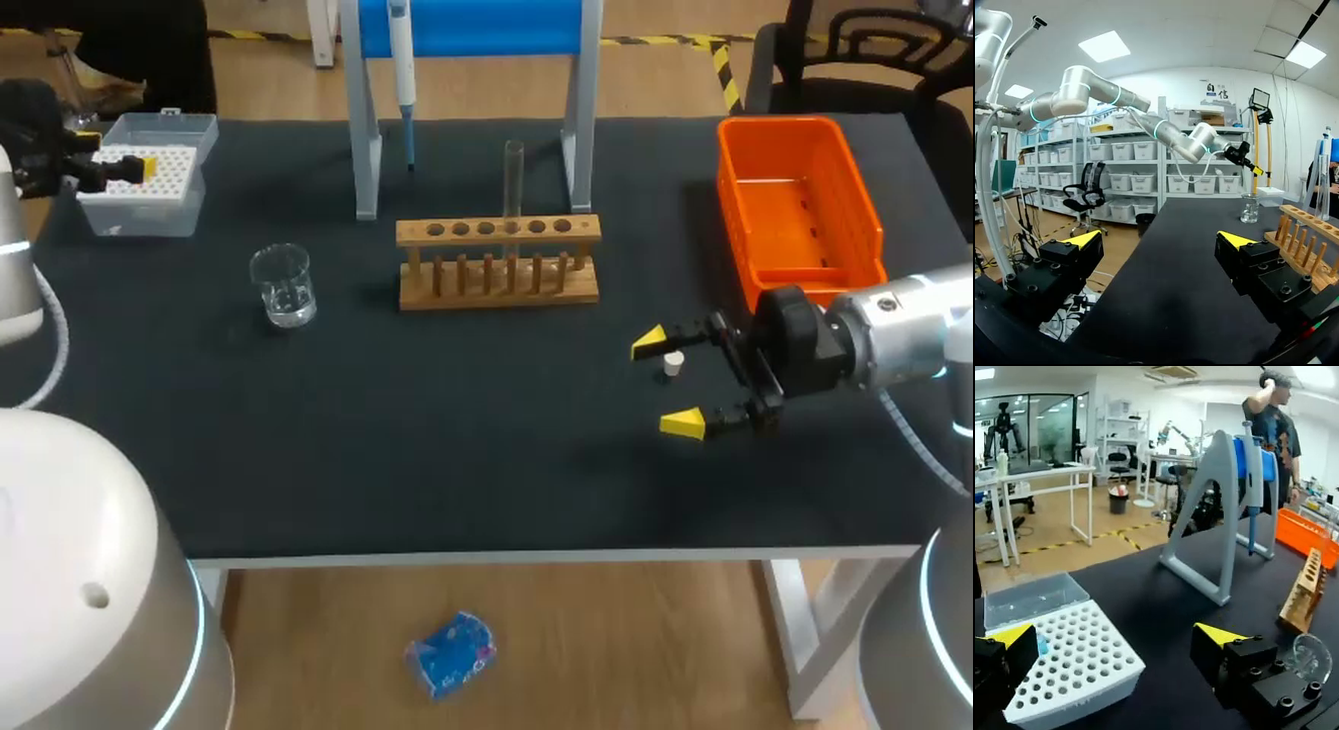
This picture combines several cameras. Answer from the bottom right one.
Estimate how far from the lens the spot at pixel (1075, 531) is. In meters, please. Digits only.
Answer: 2.20
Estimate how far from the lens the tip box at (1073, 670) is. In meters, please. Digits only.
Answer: 0.15
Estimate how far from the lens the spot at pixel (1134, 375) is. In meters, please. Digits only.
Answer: 3.65
